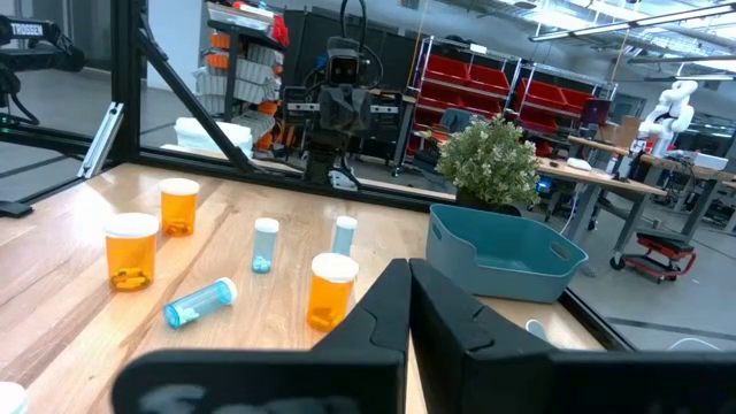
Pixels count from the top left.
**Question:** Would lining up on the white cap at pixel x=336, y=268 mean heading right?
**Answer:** no

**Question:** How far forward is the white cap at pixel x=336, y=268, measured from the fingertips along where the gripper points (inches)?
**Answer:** approx. 8.5in

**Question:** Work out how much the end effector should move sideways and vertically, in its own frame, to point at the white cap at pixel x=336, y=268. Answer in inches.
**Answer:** 1.7in to the left / 4.8in down

